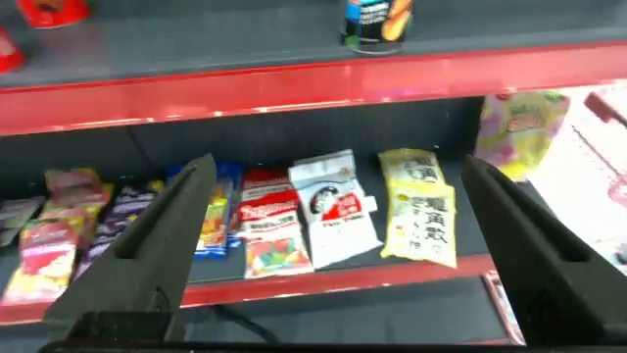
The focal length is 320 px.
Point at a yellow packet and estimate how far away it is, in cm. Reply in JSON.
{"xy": [421, 211], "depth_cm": 65.1}
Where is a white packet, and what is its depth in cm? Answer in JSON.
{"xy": [328, 211], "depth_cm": 63.9}
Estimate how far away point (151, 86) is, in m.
0.29
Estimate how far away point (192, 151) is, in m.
0.74
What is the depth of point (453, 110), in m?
0.72
